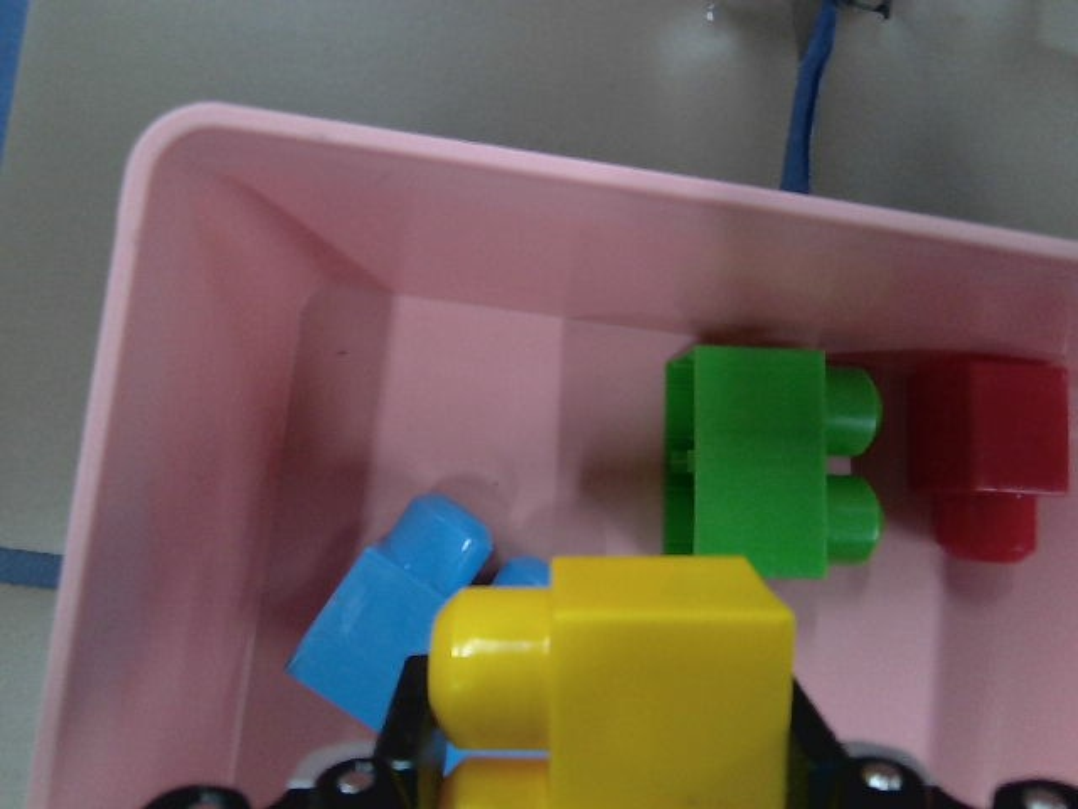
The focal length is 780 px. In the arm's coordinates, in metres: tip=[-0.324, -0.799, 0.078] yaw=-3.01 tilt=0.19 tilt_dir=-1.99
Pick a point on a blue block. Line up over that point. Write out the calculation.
Blue block: at (376, 622)
Where the gripper would land: (603, 687)
Gap right in the picture ≈ -0.051 m
Gap up in the picture ≈ 0.006 m
Picture right, in the arm's axes = (cos(yaw), sin(yaw)) = (cos(-3.01), sin(-3.01)) = (-0.991, -0.131)
Picture up, in the arm's axes = (-sin(yaw), cos(yaw)) = (0.131, -0.991)
Move = gap right × picture right + gap up × picture up = -0.051 × (-0.991, -0.131) + 0.006 × (0.131, -0.991) = (0.051, 0.001) m
New position = tip + move = (-0.324, -0.799) + (0.051, 0.001) = (-0.273, -0.798) m
Length of the move = √(0.051² + 0.001²) = 0.051 m
Already lined up (within 0.02 m)? 0.051 ≥ 0.02, so no
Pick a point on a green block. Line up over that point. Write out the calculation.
Green block: at (758, 417)
Where the gripper would land: (603, 687)
Gap right in the picture ≈ 0.049 m
Gap up in the picture ≈ 0.057 m
Picture right, in the arm's axes = (cos(yaw), sin(yaw)) = (cos(-3.01), sin(-3.01)) = (-0.991, -0.131)
Picture up, in the arm's axes = (-sin(yaw), cos(yaw)) = (0.131, -0.991)
Move = gap right × picture right + gap up × picture up = 0.049 × (-0.991, -0.131) + 0.057 × (0.131, -0.991) = (-0.041, -0.063) m
New position = tip + move = (-0.324, -0.799) + (-0.041, -0.063) = (-0.365, -0.862) m
Length of the move = √((-0.041)² + (-0.063)²) = 0.075 m
Already lined up (within 0.02 m)? 0.075 ≥ 0.02, so no
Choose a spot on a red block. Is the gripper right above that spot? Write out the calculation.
Red block: at (989, 445)
Where the gripper would land: (603, 687)
Gap right in the picture ≈ 0.118 m
Gap up in the picture ≈ 0.049 m
Picture right, in the arm's axes = (cos(yaw), sin(yaw)) = (cos(-3.01), sin(-3.01)) = (-0.991, -0.131)
Picture up, in the arm's axes = (-sin(yaw), cos(yaw)) = (0.131, -0.991)
Move = gap right × picture right + gap up × picture up = 0.118 × (-0.991, -0.131) + 0.049 × (0.131, -0.991) = (-0.111, -0.064) m
New position = tip + move = (-0.324, -0.799) + (-0.111, -0.064) = (-0.435, -0.863) m
Length of the move = √((-0.111)² + (-0.064)²) = 0.128 m
Lined up (within 0.02 m)? 0.128 ≥ 0.02, so no
